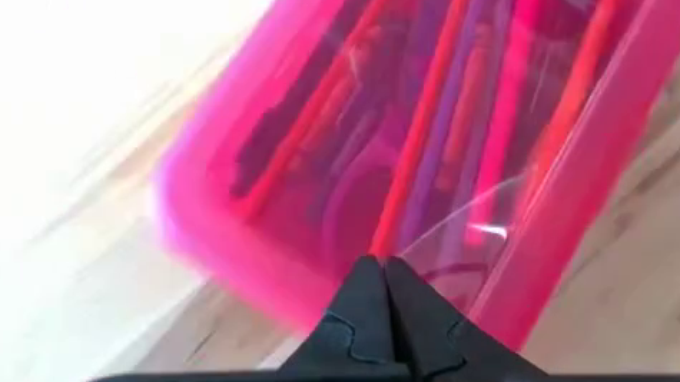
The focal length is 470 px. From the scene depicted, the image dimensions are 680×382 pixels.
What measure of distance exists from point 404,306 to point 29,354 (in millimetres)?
197

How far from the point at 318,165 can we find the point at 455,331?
0.433 ft

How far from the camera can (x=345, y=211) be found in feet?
0.62

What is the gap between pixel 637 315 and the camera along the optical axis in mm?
188

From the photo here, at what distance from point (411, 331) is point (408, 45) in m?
0.16

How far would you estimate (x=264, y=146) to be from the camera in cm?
19.1

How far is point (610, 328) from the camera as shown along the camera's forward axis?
18.8 centimetres

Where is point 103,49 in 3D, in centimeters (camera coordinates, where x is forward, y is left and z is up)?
(22.7, 11.5, 6.9)

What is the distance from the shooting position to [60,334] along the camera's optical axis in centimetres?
20.2

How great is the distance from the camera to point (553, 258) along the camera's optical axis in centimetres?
14.3

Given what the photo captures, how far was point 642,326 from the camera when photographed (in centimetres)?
18.7

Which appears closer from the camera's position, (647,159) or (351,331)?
(351,331)

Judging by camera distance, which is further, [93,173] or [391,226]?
[93,173]

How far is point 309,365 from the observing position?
0.06 meters

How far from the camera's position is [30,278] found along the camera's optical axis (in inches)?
8.17

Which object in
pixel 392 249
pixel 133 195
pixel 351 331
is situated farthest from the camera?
pixel 133 195

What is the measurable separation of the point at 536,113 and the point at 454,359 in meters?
0.16

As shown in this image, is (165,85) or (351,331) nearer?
(351,331)

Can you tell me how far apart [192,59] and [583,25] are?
0.588 feet

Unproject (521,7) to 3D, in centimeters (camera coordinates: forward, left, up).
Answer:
(20.7, -8.2, 8.2)

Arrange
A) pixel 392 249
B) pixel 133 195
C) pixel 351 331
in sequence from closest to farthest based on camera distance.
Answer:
pixel 351 331
pixel 392 249
pixel 133 195

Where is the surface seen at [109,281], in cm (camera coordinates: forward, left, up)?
(20.5, 10.2, -4.0)
